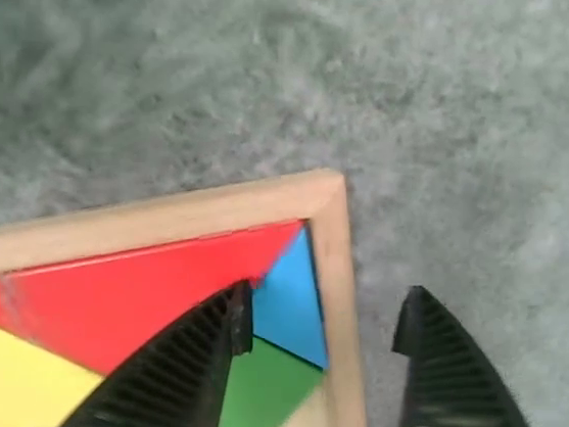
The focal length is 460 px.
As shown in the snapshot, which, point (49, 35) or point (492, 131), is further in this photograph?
point (492, 131)

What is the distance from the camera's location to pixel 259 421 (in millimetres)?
148

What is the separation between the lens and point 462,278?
15.1 cm

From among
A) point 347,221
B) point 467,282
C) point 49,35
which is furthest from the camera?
point 467,282

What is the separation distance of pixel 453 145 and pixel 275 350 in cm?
8.1

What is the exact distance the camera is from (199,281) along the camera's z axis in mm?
127

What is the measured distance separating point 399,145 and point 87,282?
0.09 m

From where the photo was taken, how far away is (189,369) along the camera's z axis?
0.313ft

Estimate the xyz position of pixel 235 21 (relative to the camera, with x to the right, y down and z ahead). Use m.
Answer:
(-0.012, -0.047, 0.114)

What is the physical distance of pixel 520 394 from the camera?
17.4cm

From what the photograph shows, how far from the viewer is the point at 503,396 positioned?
85 mm

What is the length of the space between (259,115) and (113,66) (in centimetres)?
3.7

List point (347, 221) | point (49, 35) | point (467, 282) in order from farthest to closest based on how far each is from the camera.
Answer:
point (467, 282) > point (347, 221) > point (49, 35)

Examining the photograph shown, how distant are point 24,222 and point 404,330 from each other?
101mm

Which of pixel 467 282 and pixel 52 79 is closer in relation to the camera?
pixel 52 79

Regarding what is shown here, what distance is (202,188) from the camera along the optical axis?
128 millimetres

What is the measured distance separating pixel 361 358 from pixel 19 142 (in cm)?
12.1

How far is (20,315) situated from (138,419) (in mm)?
60

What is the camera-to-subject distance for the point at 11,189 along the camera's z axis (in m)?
0.12

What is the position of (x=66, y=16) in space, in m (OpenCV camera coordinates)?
(-0.050, -0.045, 0.109)

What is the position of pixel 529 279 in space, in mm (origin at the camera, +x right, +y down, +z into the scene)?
(83, 22, 156)

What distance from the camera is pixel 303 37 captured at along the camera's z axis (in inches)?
4.65

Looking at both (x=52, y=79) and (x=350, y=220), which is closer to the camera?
(x=52, y=79)
